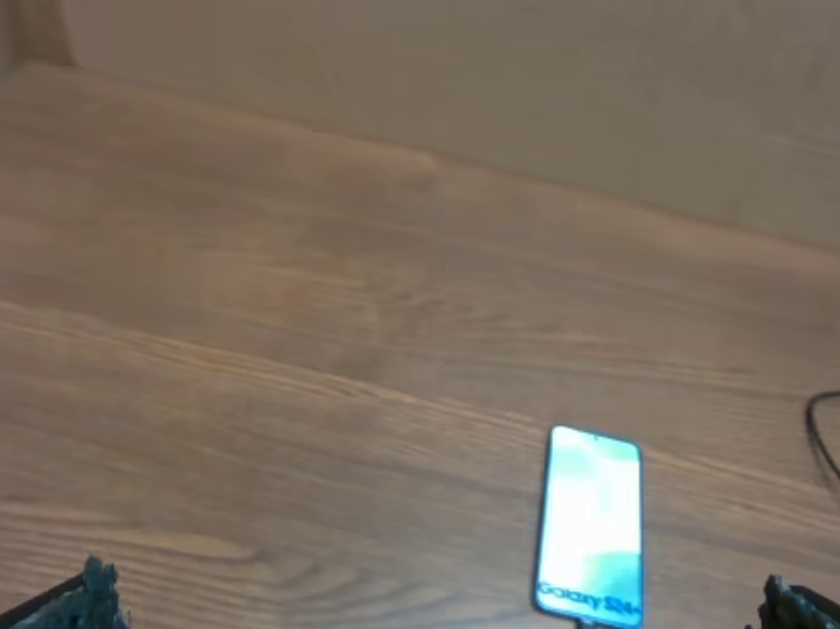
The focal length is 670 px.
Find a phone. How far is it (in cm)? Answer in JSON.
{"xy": [590, 555], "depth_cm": 47.6}
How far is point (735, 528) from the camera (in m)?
0.522
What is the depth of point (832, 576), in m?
0.509
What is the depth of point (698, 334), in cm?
66.9
